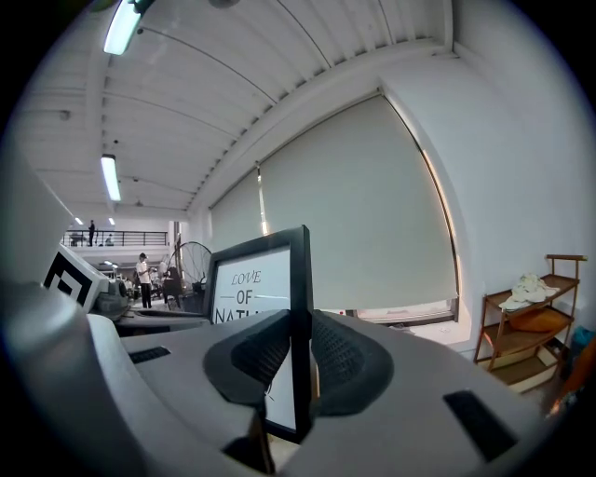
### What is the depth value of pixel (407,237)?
1.04m

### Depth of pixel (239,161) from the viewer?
2.12m

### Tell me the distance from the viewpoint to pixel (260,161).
2.12m

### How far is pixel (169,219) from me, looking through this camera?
3.33m

